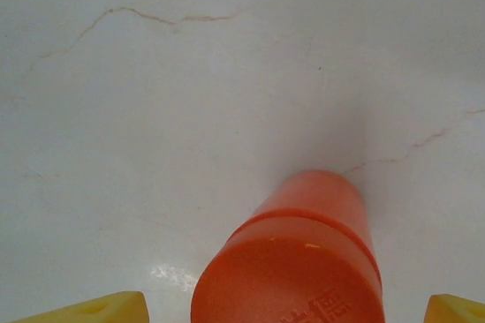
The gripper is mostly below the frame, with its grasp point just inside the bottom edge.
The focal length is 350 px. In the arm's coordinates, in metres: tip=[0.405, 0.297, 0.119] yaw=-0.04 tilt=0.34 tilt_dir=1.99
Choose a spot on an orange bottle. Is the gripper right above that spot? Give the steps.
Orange bottle: at (287, 318)
Going straight down, the gripper lands at: (285, 309)
Gap right in the image ≈ 0.002 m
Gap up in the image ≈ 0.002 m
Image right, in the arm's axes = (cos(yaw), sin(yaw)) = (cos(-0.04), sin(-0.04)) = (0.999, -0.040)
Image up, in the arm's axes = (-sin(yaw), cos(yaw)) = (0.040, 0.999)
Move = gap right · image right + gap up · image up = 0.002 · (0.999, -0.040) + 0.002 · (0.040, 0.999) = (0.002, 0.002) m
Goal = tip + move = (0.405, 0.297) + (0.002, 0.002) = (0.407, 0.299) m
Length of the move = √(0.002² + 0.002²) = 0.003 m
Lined up (within 0.02 m)? 0.003 < 0.02, so yes
